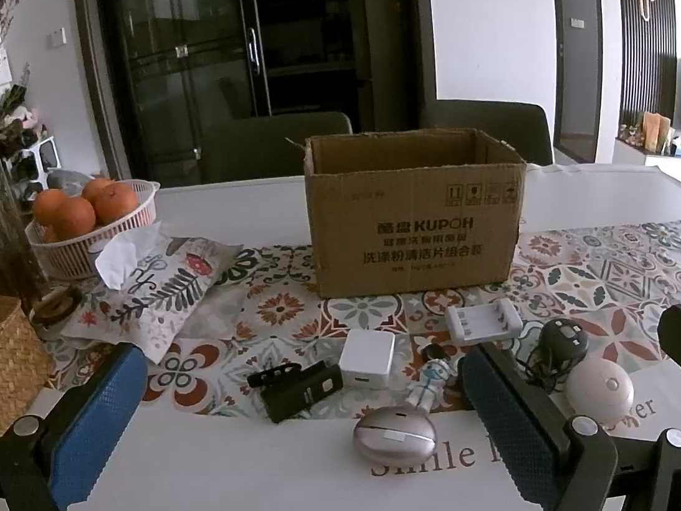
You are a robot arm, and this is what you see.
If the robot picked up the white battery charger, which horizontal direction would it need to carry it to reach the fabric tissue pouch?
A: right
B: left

B

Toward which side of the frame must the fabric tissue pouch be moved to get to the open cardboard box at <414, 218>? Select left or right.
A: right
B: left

A

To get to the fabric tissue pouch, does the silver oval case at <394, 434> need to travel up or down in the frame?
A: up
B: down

A

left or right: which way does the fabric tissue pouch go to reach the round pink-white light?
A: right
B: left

A

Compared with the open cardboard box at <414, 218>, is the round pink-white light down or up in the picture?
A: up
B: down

B

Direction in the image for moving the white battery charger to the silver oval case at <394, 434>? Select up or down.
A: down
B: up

A

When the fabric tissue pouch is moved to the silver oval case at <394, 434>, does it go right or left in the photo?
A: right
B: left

A

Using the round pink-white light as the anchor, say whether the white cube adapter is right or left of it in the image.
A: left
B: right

A

